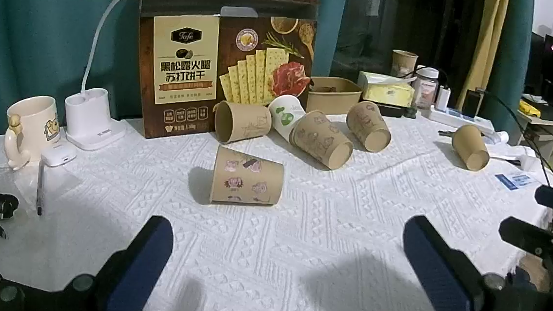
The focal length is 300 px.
the sticker cup at pixel <247, 176> width across (inches)	3.4
lens-to-lone plain cup at pixel <470, 147> distance (inches)	19.9
the white cup at pixel <287, 114> distance to camera (inches)	20.9
direct distance the white cup at pixel <287, 114>–the cracker box at pixel <229, 63> (inches)	5.4
